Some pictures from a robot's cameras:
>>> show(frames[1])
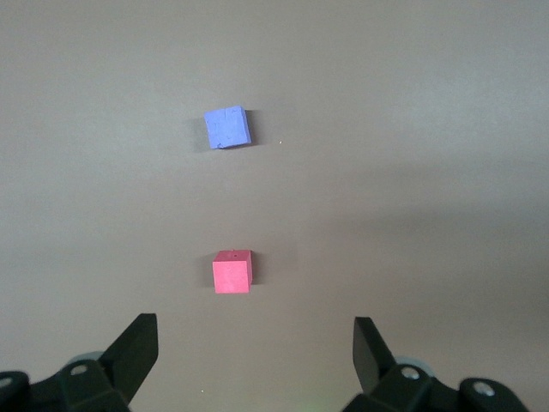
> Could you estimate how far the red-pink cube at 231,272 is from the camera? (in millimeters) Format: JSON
{"estimate_mm": 575}
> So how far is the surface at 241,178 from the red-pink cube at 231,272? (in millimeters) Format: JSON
{"estimate_mm": 167}
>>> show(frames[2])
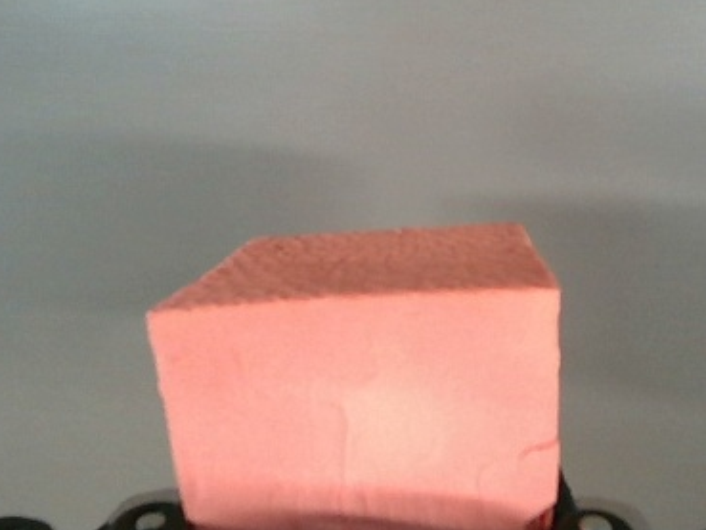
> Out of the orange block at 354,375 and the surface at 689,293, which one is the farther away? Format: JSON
{"estimate": "surface at 689,293"}
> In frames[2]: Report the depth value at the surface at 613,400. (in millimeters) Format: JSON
{"estimate_mm": 287}
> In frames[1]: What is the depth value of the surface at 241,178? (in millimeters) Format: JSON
{"estimate_mm": 603}
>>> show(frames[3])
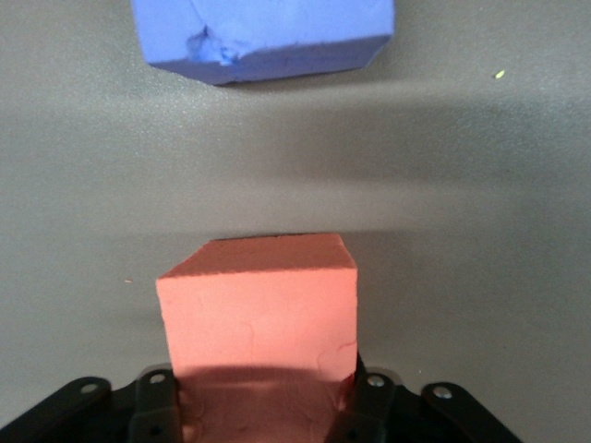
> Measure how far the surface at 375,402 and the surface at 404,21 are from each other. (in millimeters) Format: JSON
{"estimate_mm": 132}
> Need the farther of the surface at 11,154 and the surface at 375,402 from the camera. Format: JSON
{"estimate": "surface at 11,154"}
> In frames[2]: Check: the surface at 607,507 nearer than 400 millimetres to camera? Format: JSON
{"estimate": true}
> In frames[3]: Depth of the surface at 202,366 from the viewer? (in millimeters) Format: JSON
{"estimate_mm": 113}
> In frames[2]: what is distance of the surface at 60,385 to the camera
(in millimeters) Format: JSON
{"estimate_mm": 327}
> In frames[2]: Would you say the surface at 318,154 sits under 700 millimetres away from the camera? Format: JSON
{"estimate": true}
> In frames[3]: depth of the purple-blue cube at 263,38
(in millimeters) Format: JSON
{"estimate_mm": 85}
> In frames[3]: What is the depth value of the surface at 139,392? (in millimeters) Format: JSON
{"estimate_mm": 106}
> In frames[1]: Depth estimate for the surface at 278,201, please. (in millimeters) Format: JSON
{"estimate_mm": 608}
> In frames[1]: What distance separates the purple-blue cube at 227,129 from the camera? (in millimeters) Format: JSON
{"estimate_mm": 532}
